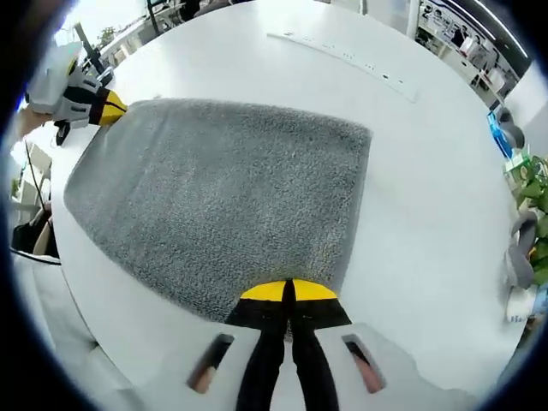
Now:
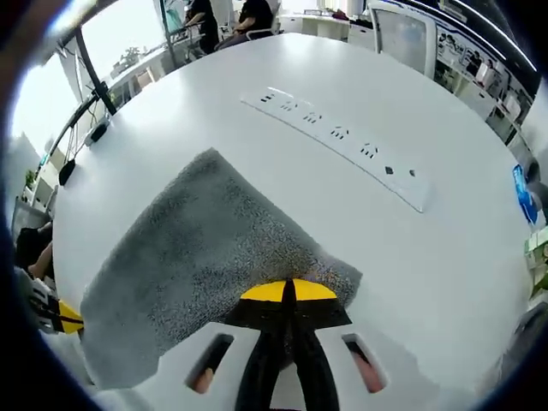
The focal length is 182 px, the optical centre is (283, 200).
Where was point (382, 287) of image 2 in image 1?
[401, 129]
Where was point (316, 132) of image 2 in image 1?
[332, 51]
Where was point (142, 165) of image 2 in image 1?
[181, 73]
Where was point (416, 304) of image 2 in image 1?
[427, 148]
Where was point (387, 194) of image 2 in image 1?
[387, 86]
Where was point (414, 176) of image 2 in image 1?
[405, 83]
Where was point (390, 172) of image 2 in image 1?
[386, 77]
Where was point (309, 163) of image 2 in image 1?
[333, 64]
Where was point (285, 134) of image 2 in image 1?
[311, 50]
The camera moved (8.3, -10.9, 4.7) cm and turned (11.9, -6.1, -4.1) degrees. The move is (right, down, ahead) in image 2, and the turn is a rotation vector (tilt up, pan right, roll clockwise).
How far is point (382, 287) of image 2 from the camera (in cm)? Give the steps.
In image 1: (401, 129)
Lens distortion: too large to triangulate
Depth by eye ≈ 12.0 cm
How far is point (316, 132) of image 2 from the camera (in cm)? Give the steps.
In image 1: (332, 51)
Lens distortion: too large to triangulate
Depth by eye ≈ 20.6 cm
